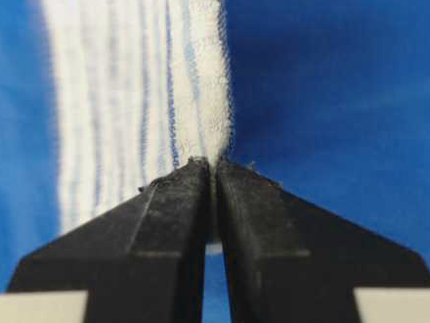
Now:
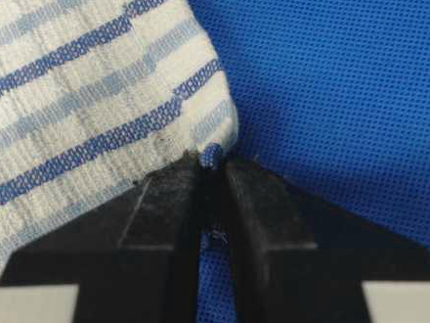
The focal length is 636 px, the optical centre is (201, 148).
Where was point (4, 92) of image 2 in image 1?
out of view
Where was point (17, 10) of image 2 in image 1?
out of view
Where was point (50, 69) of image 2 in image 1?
out of view
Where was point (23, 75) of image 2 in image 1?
out of view
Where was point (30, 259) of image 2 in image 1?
on the gripper
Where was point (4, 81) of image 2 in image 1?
out of view
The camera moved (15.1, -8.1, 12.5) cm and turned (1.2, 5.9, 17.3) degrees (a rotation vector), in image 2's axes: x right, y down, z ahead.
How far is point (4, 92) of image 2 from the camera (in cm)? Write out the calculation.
In image 1: out of view, so can't triangulate
Depth by eye ~ 16.5 cm
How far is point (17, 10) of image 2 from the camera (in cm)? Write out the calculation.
In image 1: out of view, so can't triangulate
Depth by eye ~ 16.8 cm
